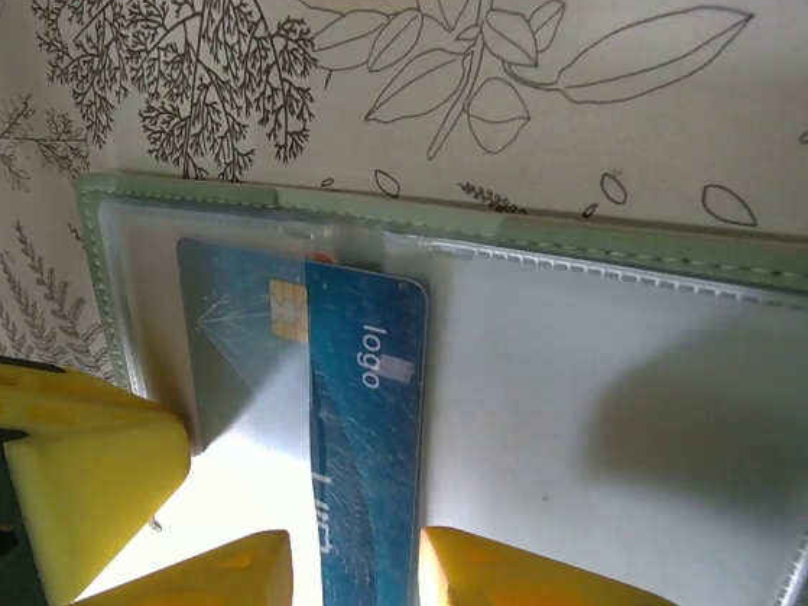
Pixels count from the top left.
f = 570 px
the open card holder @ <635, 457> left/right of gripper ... right
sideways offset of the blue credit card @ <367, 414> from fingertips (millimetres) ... right 2
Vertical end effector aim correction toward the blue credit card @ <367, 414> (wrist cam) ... up
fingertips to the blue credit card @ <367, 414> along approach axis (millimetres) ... 16
